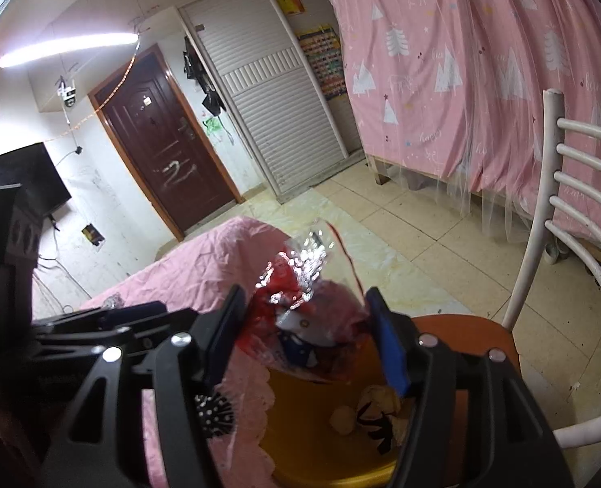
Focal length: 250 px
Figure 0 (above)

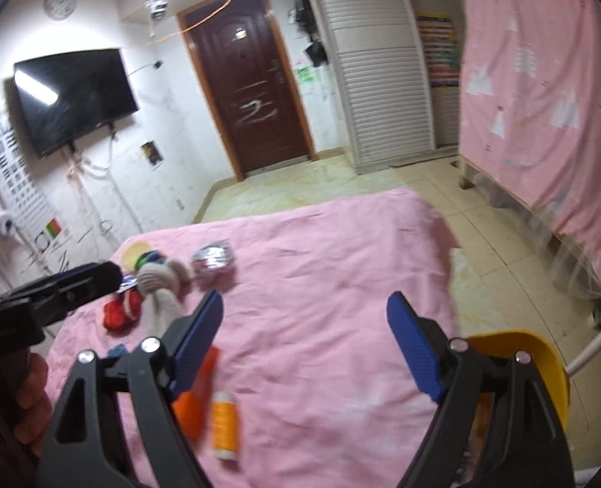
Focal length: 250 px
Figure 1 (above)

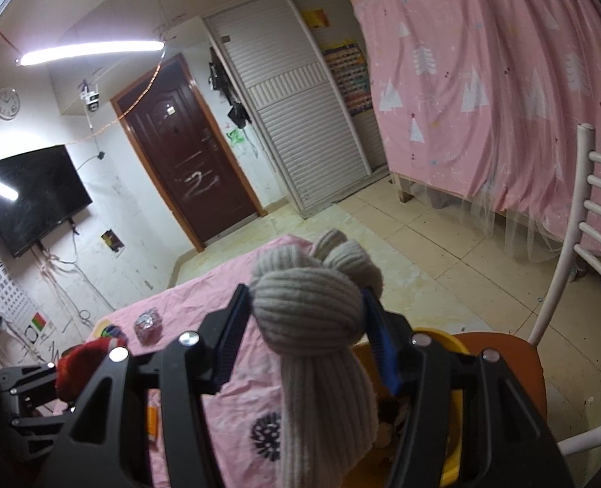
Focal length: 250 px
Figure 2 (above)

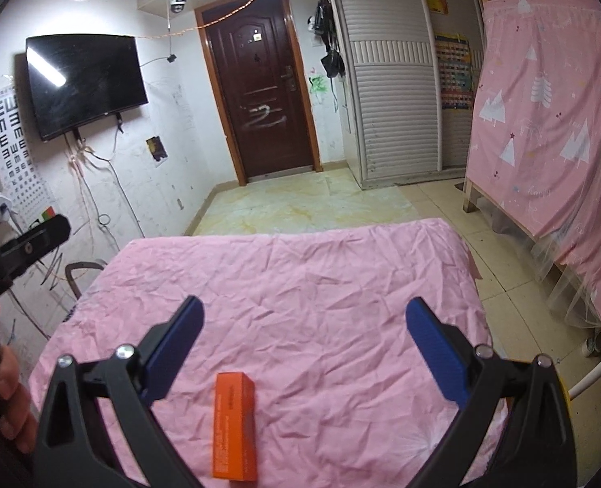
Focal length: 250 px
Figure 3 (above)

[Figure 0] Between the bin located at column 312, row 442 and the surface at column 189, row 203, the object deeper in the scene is the surface at column 189, row 203.
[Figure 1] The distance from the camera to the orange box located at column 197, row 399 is 162 mm.
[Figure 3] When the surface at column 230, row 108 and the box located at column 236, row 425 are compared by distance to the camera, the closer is the box located at column 236, row 425.
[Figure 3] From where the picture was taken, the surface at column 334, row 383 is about 175 mm away.
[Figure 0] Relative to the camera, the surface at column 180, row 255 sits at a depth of 379 mm.
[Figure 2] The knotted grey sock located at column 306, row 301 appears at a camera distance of 91 mm.
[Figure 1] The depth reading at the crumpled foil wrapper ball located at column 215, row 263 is 279 mm.
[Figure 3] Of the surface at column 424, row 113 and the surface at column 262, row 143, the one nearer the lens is the surface at column 424, row 113.
